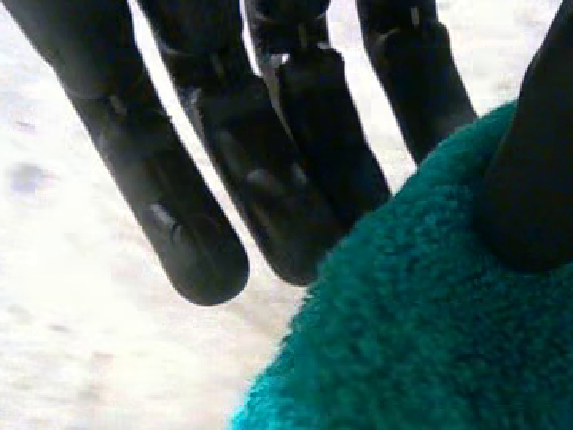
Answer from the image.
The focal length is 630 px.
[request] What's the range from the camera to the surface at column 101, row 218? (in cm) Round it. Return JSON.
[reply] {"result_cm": 79}
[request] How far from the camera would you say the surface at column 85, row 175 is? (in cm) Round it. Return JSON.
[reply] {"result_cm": 83}
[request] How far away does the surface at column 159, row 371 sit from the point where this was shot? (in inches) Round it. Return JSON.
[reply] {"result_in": 26}
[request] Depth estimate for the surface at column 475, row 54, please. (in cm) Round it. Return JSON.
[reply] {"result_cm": 89}
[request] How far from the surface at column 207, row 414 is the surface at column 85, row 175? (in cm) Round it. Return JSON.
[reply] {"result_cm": 36}
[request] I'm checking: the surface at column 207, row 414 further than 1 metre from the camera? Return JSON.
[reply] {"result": false}
